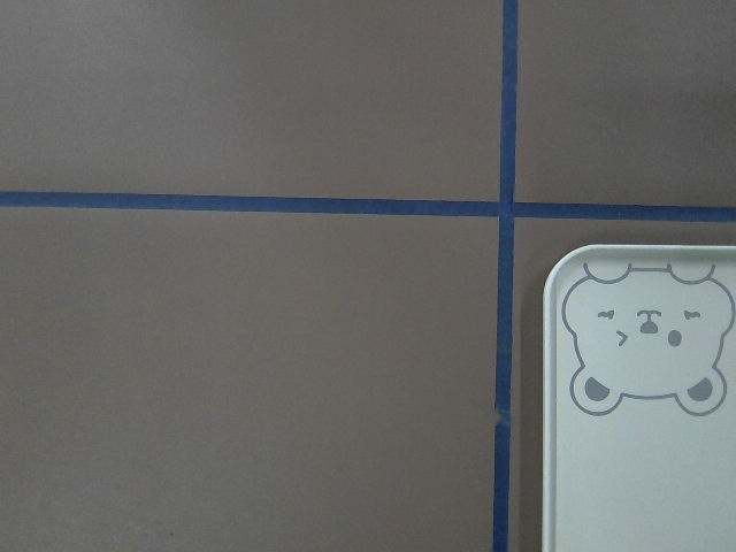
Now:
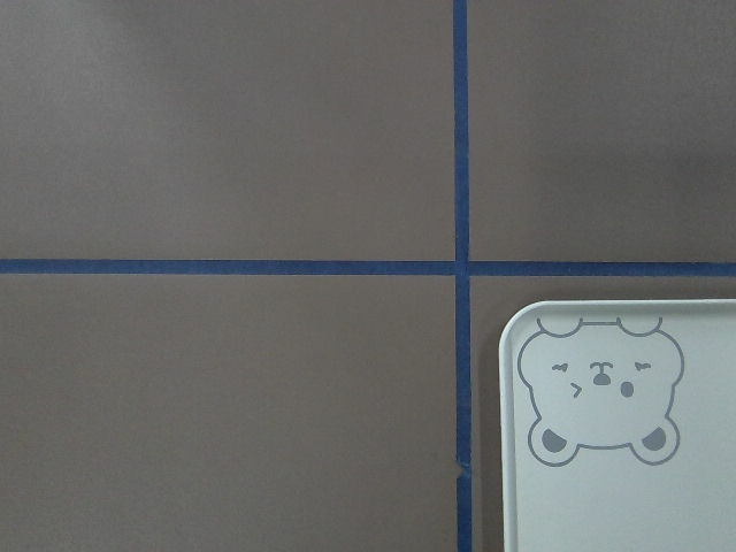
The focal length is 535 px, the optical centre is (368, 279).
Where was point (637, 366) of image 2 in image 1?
[686, 314]
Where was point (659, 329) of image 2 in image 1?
[711, 277]
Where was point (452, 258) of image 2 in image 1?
[496, 198]
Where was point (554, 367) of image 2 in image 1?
[600, 314]
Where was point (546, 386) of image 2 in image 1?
[591, 334]
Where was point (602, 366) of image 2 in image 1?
[649, 314]
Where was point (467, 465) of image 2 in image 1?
[506, 412]
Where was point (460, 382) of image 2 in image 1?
[501, 328]
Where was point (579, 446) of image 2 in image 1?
[622, 396]
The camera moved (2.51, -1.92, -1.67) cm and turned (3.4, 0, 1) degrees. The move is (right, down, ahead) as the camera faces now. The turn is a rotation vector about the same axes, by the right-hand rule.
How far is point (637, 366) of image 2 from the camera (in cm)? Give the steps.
In image 1: (686, 314)
Lens distortion: small
Corrected for the turn = (686, 314) rotated by (-3.4, 0, -1) degrees = (689, 340)
Disparity in x = 689 - 637 = 52 px
Pixels from centre = 689 - 368 = 321 px
Depth = (focal length * move right - pixels from centre * move ahead) / disparity = (535 * 2.51 - 321 * (-1.67)) / 52 = (1342.85 - (-536.07)) / 52 = 1878.92 / 52 = 36.1 cm
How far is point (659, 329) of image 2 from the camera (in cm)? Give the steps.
In image 1: (711, 277)
Lens distortion: small
Corrected for the turn = (711, 277) rotated by (-3.4, 0, -1) degrees = (712, 303)
Disparity in x = 712 - 659 = 53 px
Pixels from centre = 712 - 368 = 344 px
Depth = (focal length * move right - pixels from centre * move ahead) / disparity = (535 * 2.51 - 344 * (-1.67)) / 53 = (1342.85 - (-574.48)) / 53 = 1917.33 / 53 = 36.2 cm
